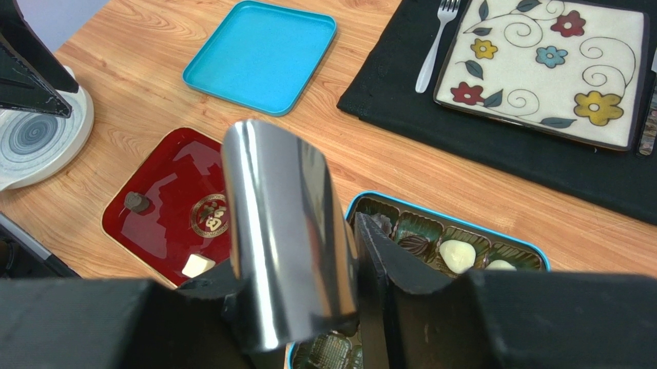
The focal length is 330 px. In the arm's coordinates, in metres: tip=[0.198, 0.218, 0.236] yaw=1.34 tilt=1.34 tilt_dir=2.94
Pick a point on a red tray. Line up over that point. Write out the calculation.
Red tray: at (165, 233)
Where the gripper would land: (352, 289)
Offset right in the picture ≈ -0.223 m
Offset up in the picture ≈ 0.070 m
Picture right, in the arm's axes = (cos(yaw), sin(yaw)) = (cos(1.34), sin(1.34)) = (0.229, 0.973)
Picture up, in the arm's axes = (-sin(yaw), cos(yaw)) = (-0.973, 0.229)
Move = offset right × picture right + offset up × picture up = -0.223 × (0.229, 0.973) + 0.070 × (-0.973, 0.229) = (-0.119, -0.201) m
New position = tip + move = (0.198, 0.218) + (-0.119, -0.201) = (0.079, 0.017) m
Length of the move = √((-0.119)² + (-0.201)²) = 0.234 m
Already lined up (within 0.02 m)? 0.234 ≥ 0.02, so no
